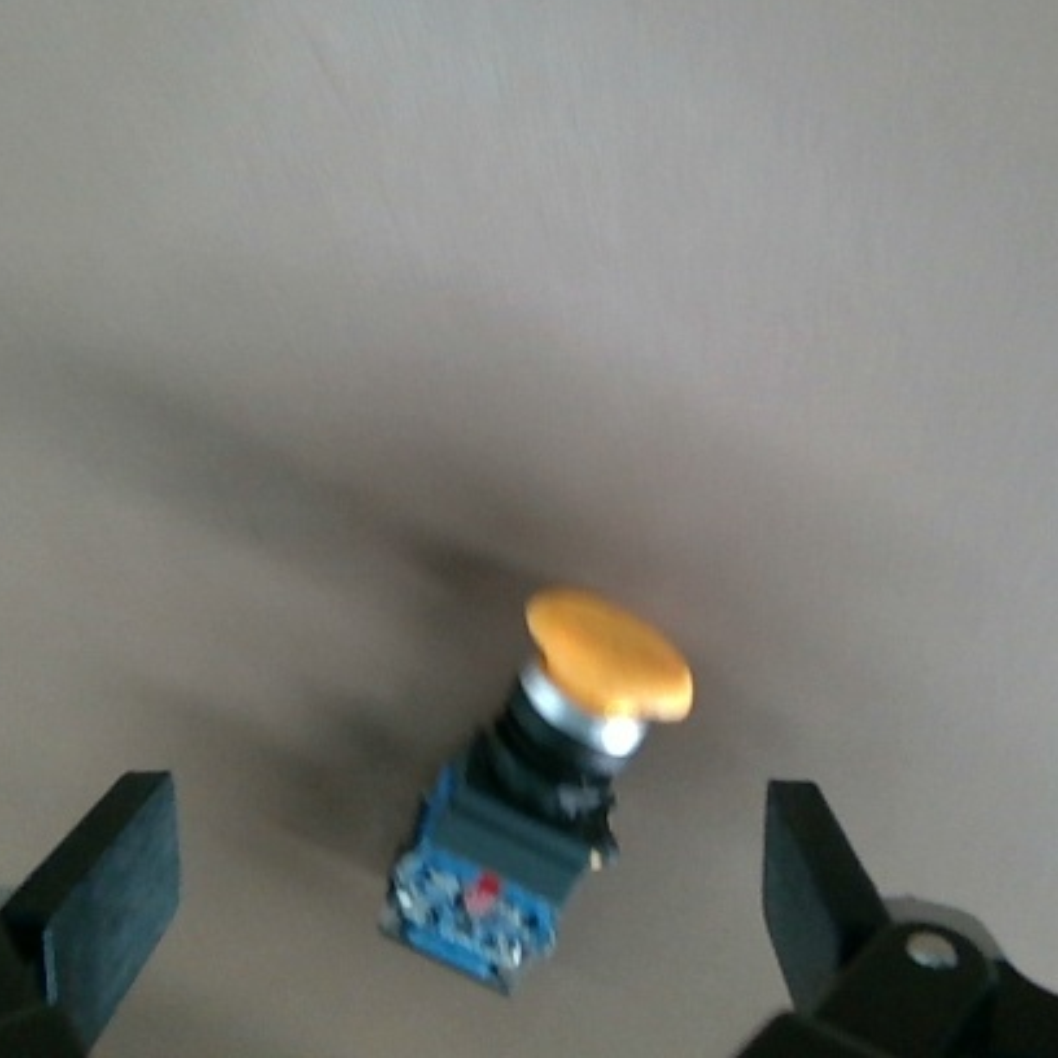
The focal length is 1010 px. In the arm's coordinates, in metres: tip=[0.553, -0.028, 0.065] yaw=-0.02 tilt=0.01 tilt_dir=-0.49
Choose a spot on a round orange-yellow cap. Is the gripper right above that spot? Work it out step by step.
Round orange-yellow cap: at (595, 701)
Going straight down, the gripper lands at: (493, 663)
Gap right in the image ~ 0.021 m
Gap up in the image ~ 0.001 m
Image right, in the arm's axes = (cos(yaw), sin(yaw)) = (cos(-0.02), sin(-0.02)) = (1.000, -0.020)
Image up, in the arm's axes = (-sin(yaw), cos(yaw)) = (0.020, 1.000)
Move = gap right * image right + gap up * image up = 0.021 * (1.000, -0.020) + 0.001 * (0.020, 1.000) = (0.021, 0.001) m
New position = tip + move = (0.553, -0.028) + (0.021, 0.001) = (0.574, -0.027) m
Distance to move = sqrt(0.021**2 + 0.001**2) = 0.021 m
Lined up (within 0.02 m)? 0.021 >= 0.02, so no
